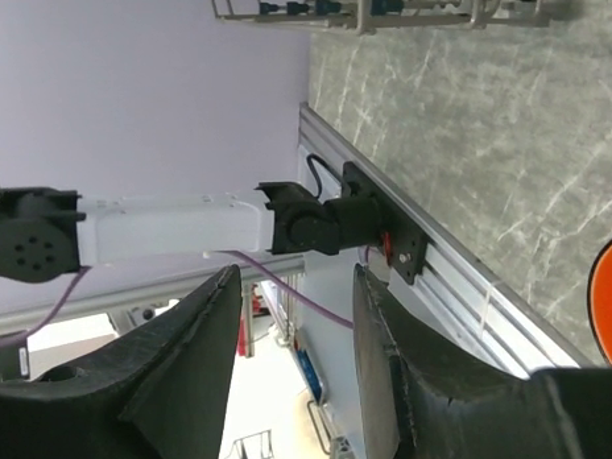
Checking the spot at pixel (416,263) against the spot at pixel (581,255), the farther from the camera turns out to be the spot at pixel (416,263).
The spot at pixel (104,17) lies at roughly 0.68 m from the camera.
Of the spot at pixel (416,96) and the spot at pixel (214,91), the one farther from the camera is the spot at pixel (214,91).
Of the spot at pixel (77,298) and the spot at pixel (501,249), the lower depth value goes to the spot at pixel (501,249).
distance from the spot at pixel (416,96) to the spot at pixel (77,298) is roughly 0.65 m
The direct distance between the spot at pixel (581,255) and the spot at pixel (104,17) works out to 0.64 m.
The spot at pixel (501,249) lies at a distance from the spot at pixel (416,263) of about 0.14 m.
